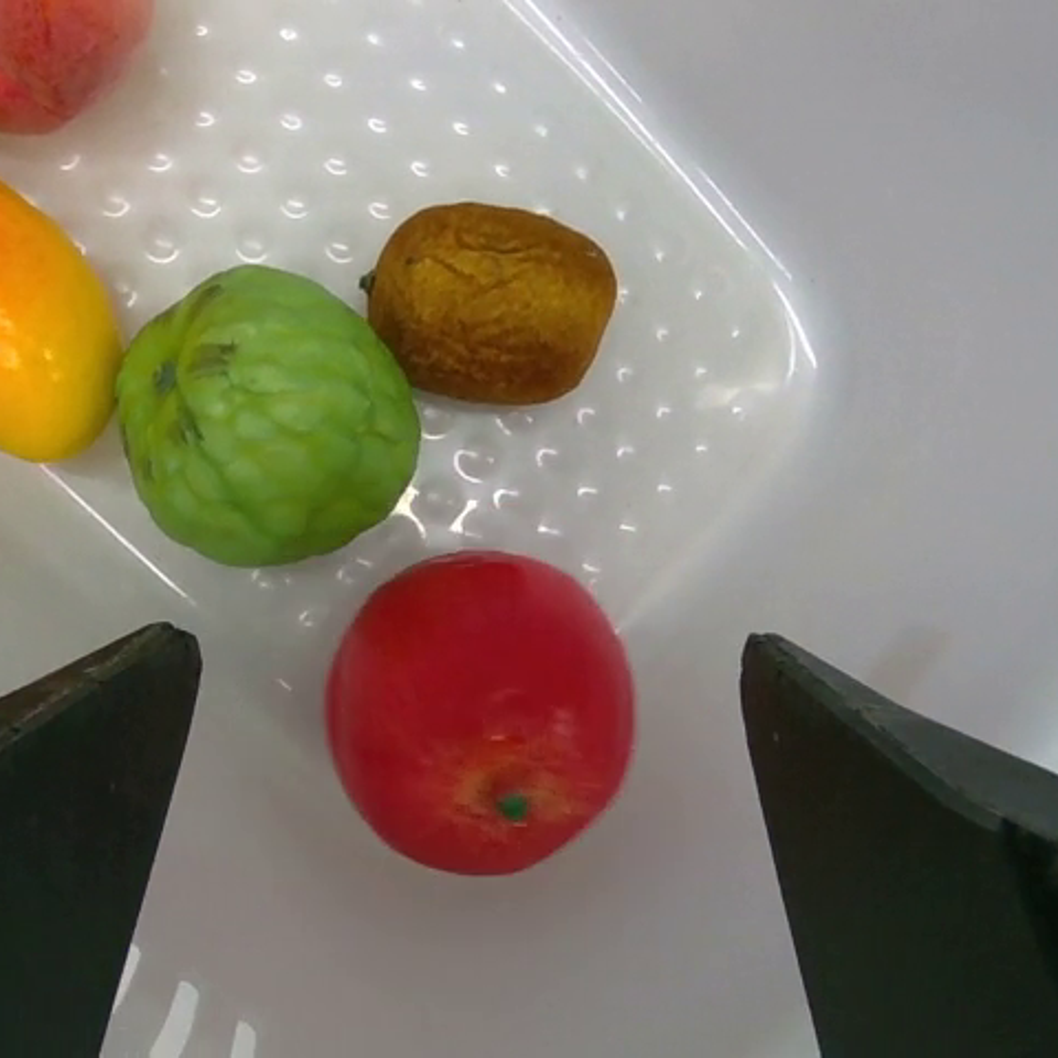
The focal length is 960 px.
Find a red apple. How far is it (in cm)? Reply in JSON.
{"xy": [481, 710], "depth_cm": 19.9}
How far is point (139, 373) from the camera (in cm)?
22.7
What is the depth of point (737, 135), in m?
0.283
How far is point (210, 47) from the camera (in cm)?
27.2
